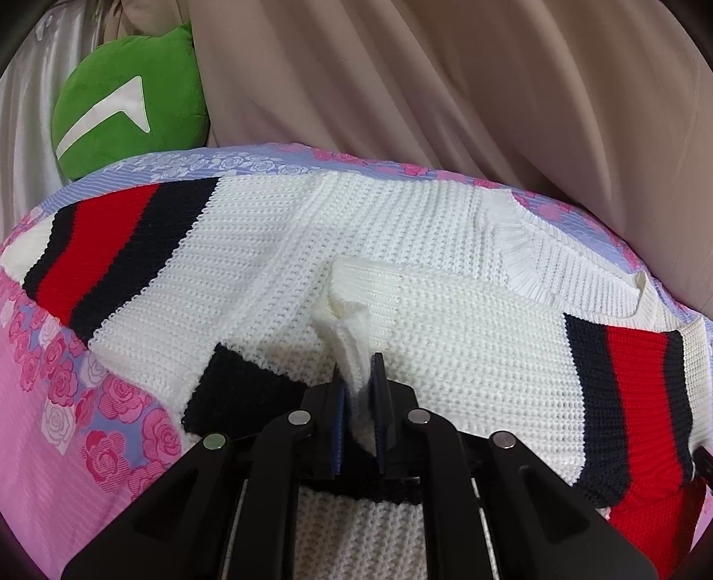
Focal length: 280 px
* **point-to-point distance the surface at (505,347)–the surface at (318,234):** 0.121 meters.
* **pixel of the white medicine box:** Not in frame.
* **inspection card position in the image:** No inspection card in this image.
